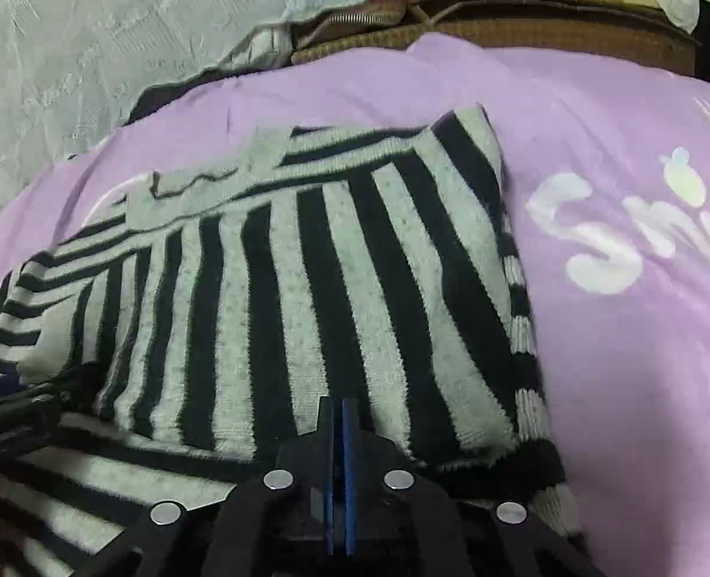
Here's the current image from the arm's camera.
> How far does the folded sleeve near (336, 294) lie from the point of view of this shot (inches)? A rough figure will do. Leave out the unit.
6
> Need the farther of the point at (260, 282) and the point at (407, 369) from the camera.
point at (260, 282)
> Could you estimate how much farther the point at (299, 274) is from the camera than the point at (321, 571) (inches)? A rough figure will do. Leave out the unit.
3
